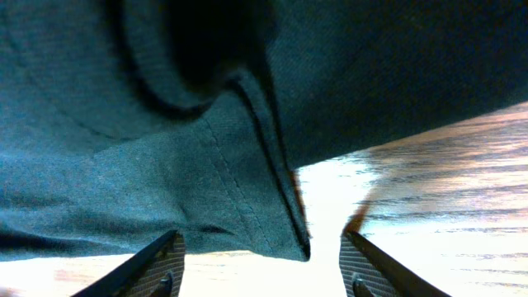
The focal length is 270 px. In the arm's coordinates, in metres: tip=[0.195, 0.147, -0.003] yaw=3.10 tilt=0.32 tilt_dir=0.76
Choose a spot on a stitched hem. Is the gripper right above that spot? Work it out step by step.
Stitched hem: pixel (239, 181)
Spot straight below the gripper: (265, 228)
Gap right in the picture ≈ -0.010 m
Gap up in the picture ≈ 0.022 m
Picture right, in the arm's axes = (cos(yaw), sin(yaw)) = (cos(3.10), sin(3.10)) = (-0.999, 0.042)
Picture up, in the arm's axes = (-sin(yaw), cos(yaw)) = (-0.042, -0.999)
Move = gap right × picture right + gap up × picture up = -0.010 × (-0.999, 0.042) + 0.022 × (-0.042, -0.999) = (0.009, -0.022) m
Goal = tip + move = (0.195, 0.147) + (0.009, -0.022) = (0.204, 0.125) m
Distance to move = √(0.009² + (-0.022)²) = 0.024 m
Lined up (within 0.02 m)? 0.024 ≥ 0.02, so no
